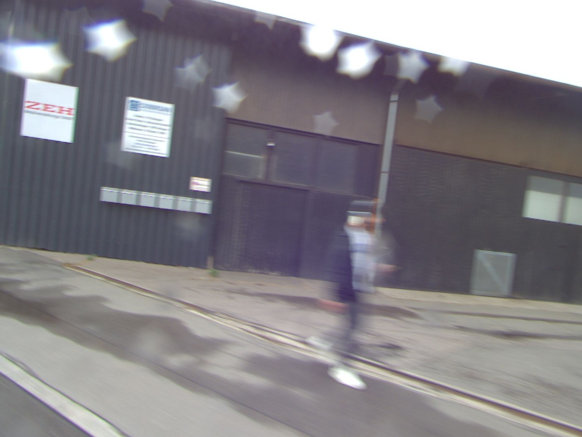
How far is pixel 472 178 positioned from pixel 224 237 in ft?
23.3

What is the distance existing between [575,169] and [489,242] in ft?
12.0

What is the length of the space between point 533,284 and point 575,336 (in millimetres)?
3669

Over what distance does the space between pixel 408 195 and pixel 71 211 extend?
27.5 ft

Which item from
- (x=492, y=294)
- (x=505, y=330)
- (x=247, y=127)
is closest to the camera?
(x=505, y=330)

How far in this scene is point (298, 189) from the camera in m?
10.2

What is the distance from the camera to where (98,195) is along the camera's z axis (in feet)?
30.0

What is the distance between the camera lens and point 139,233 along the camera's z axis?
368 inches

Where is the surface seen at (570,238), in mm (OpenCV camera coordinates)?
(8612, 588, 11628)

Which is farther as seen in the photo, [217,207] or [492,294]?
[492,294]

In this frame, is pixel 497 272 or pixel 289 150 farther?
pixel 497 272

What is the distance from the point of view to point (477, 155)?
36.0ft

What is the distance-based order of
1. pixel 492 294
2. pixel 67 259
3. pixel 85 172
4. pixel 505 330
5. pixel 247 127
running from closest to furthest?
pixel 505 330 → pixel 67 259 → pixel 85 172 → pixel 247 127 → pixel 492 294

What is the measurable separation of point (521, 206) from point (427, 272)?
352cm

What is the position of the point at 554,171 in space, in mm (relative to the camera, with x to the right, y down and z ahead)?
(7965, -1363, 11441)

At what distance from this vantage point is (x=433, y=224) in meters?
10.7

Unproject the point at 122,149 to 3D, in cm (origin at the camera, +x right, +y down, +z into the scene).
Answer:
(-388, -154, 919)

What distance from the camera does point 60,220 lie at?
9043 millimetres

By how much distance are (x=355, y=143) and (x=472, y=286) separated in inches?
206

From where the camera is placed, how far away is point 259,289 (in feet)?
28.0

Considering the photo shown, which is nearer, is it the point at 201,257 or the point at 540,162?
the point at 201,257

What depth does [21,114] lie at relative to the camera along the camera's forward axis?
878 cm

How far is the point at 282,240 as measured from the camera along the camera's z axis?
33.5 ft
